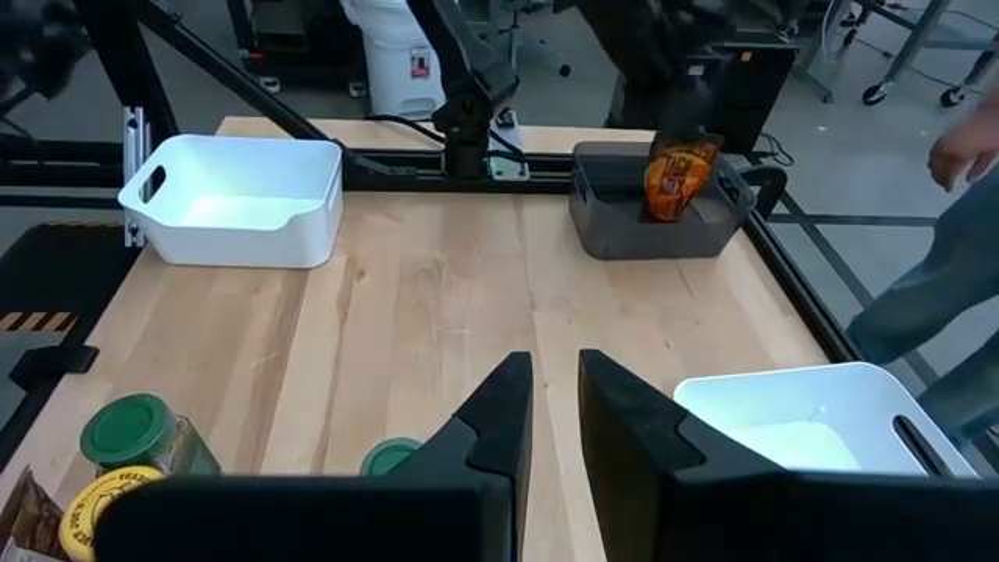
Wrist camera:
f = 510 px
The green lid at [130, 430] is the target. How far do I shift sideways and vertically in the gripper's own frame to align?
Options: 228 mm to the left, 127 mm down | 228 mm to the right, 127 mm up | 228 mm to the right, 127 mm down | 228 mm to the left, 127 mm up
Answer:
228 mm to the left, 127 mm down
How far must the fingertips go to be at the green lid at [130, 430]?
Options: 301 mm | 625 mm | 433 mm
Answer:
301 mm
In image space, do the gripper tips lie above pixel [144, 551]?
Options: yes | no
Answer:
yes
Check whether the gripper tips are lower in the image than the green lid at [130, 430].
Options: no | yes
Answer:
no
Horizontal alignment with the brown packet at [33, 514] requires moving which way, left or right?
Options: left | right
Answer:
left
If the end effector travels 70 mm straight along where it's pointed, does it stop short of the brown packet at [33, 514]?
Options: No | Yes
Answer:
Yes
